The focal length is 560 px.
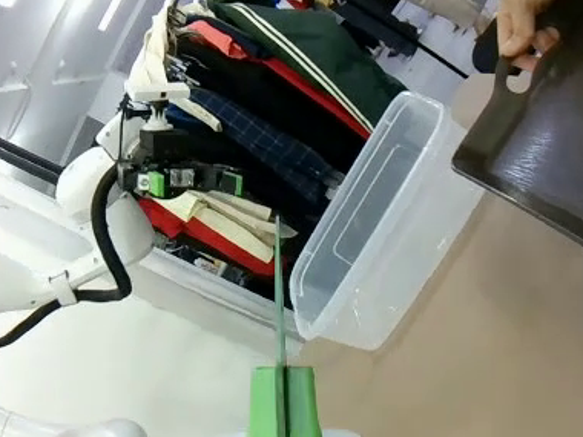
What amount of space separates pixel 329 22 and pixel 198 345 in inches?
46.87

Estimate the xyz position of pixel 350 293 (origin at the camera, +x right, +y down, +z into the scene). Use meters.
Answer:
(0.068, 0.085, 0.625)

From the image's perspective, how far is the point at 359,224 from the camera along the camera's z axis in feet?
2.622

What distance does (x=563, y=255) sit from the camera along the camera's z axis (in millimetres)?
456

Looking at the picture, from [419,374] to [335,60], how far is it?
4.204 feet

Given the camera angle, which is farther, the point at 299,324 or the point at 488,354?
the point at 299,324

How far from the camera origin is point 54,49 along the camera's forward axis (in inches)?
156.53

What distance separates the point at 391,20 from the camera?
10.890ft

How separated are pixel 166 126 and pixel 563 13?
0.491m

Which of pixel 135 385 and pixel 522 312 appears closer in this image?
pixel 522 312

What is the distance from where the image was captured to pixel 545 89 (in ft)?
1.586

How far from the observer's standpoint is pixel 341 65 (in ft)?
5.510

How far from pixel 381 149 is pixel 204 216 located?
1.259 meters

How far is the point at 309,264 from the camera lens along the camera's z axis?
0.816 metres

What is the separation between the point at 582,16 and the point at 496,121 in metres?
0.146

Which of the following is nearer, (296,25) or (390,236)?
(390,236)

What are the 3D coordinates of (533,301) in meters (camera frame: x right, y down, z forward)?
(0.220, 0.073, 0.466)

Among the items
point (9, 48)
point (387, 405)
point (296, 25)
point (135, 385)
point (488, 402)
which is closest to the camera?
point (488, 402)

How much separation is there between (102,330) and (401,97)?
1.484 metres

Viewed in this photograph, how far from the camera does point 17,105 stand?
12.390 ft

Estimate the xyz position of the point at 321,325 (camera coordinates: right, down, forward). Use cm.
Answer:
(3.5, 12.6, 64.1)

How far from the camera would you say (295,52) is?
1652 mm

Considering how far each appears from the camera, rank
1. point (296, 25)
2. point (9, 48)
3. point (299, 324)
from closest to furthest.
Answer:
1. point (299, 324)
2. point (296, 25)
3. point (9, 48)
